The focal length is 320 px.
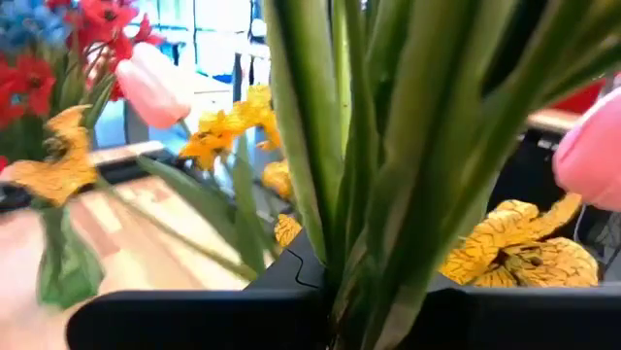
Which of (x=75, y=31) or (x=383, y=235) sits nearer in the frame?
(x=383, y=235)

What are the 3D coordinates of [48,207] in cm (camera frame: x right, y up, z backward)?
(-26.9, -3.6, -32.2)

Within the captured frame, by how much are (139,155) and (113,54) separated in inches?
20.20

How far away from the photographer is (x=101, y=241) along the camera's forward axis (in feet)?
1.54

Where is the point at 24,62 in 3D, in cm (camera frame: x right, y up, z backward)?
(-20.0, 7.7, -21.9)

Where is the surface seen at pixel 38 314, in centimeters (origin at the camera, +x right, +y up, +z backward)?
(-30.4, -15.9, -35.1)

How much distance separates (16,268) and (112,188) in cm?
22.2

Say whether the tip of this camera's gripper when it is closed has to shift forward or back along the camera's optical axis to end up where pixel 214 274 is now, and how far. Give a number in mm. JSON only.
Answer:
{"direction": "forward", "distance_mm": 326}

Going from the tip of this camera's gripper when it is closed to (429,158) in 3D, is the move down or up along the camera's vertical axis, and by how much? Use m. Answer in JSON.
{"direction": "up", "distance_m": 0.021}

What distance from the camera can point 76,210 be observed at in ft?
1.74

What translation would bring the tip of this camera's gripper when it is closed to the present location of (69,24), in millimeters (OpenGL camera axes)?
(-190, 130, -125)

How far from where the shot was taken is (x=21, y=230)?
0.47 meters

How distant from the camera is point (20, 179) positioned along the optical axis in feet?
0.81

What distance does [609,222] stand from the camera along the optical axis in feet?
6.96

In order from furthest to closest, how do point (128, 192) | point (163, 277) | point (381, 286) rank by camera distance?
point (128, 192)
point (163, 277)
point (381, 286)

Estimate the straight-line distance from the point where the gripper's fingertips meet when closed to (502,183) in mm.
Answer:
2362

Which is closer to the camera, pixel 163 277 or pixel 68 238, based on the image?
pixel 68 238

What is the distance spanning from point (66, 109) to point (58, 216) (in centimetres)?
14.6

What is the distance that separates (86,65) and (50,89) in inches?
1.36

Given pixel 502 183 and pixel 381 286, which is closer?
pixel 381 286

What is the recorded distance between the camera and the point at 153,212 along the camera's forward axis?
550 mm

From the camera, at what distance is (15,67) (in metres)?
0.22

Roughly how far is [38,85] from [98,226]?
13.56 inches

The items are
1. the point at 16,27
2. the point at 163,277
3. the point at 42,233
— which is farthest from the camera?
the point at 42,233

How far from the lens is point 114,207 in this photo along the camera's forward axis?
0.55 metres

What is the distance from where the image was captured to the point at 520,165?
2.01 meters

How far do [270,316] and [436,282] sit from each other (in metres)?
0.04
